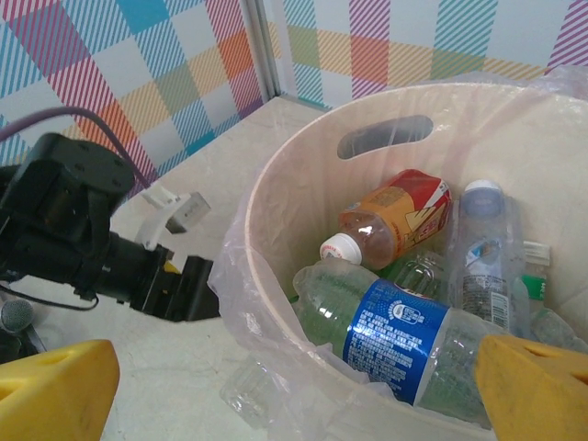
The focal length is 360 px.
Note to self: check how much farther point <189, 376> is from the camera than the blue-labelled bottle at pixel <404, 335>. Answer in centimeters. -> 29.4
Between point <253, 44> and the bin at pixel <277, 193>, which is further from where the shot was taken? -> point <253, 44>
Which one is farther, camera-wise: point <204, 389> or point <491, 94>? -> point <204, 389>
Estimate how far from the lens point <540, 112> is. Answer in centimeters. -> 26.8
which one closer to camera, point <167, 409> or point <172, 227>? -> point <172, 227>
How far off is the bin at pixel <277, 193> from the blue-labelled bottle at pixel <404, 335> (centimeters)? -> 14.1
